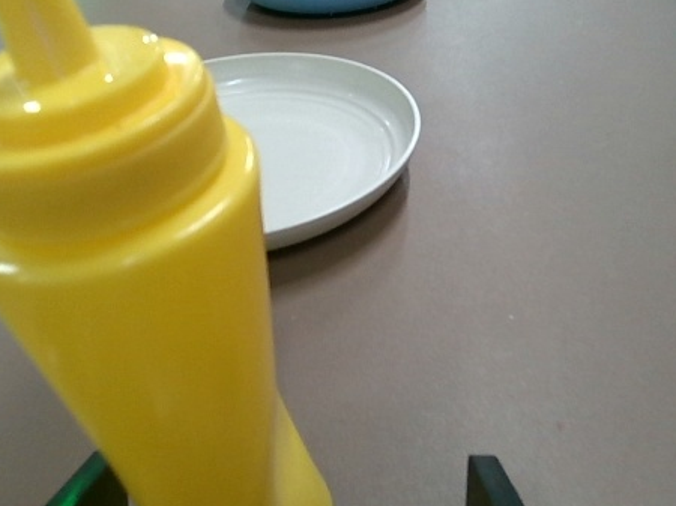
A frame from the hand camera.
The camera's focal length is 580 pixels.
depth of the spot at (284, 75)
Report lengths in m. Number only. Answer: 0.384
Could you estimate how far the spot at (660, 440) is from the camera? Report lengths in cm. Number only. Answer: 18.9
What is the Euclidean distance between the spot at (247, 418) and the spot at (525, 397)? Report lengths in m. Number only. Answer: 0.137
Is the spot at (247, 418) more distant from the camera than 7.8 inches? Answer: No
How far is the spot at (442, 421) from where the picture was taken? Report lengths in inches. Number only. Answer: 7.9
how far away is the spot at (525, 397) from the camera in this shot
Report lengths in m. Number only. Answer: 0.205
